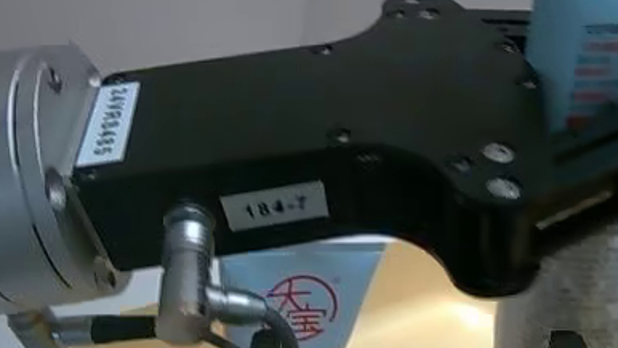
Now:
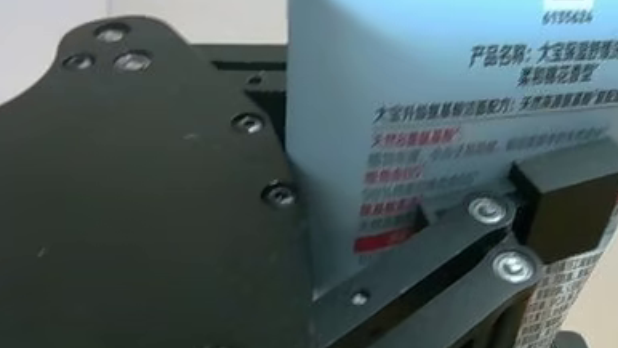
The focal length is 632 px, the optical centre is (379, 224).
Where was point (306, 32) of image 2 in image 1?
out of view
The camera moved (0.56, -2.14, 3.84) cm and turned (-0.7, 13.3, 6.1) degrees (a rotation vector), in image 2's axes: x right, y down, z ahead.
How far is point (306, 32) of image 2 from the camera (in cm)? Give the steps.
Same point in image 1: out of view, so can't triangulate
Depth ≈ 7.2 cm
